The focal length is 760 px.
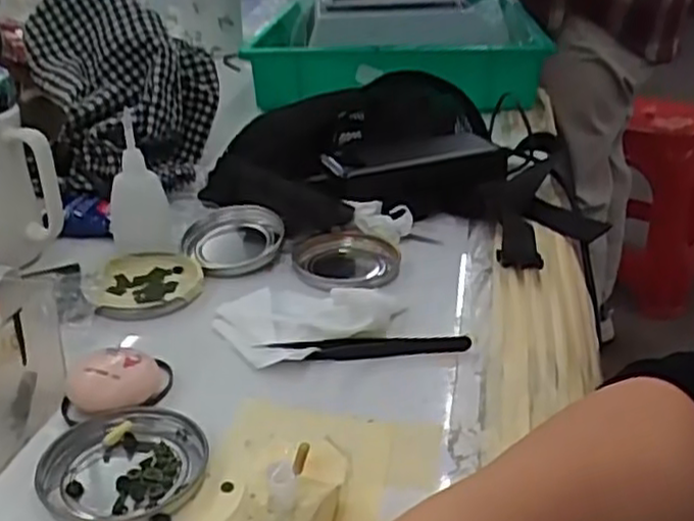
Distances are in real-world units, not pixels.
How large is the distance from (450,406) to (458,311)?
0.10 metres

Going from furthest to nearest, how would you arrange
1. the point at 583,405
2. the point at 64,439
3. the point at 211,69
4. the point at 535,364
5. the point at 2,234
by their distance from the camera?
the point at 211,69, the point at 2,234, the point at 535,364, the point at 64,439, the point at 583,405

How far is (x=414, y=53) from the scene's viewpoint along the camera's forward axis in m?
0.97

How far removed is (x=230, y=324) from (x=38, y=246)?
17.8cm

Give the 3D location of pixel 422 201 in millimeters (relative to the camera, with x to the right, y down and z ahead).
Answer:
(62, -48, 628)

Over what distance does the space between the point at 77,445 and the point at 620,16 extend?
120.9 centimetres

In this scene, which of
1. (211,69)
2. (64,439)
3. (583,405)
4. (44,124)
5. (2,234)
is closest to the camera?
(583,405)

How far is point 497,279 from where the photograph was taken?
1.768 feet

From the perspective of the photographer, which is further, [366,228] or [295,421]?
[366,228]

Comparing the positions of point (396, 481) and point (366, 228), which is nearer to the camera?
point (396, 481)

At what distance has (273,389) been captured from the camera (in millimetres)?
435

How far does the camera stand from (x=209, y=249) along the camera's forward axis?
0.61 meters

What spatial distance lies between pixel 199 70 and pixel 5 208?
0.873 feet

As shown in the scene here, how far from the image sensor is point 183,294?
0.53 metres

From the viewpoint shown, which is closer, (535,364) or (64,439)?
(64,439)

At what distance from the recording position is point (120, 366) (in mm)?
410

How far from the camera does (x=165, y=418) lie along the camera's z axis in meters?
0.40

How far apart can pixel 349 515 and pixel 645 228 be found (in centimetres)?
179.6

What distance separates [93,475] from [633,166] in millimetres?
1720

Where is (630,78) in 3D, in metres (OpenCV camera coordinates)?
(0.514, -0.331, 1.386)

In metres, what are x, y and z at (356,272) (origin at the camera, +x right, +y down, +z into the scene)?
(0.007, 0.009, 0.573)

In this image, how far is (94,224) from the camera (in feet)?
1.99

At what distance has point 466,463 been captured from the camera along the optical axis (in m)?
0.38
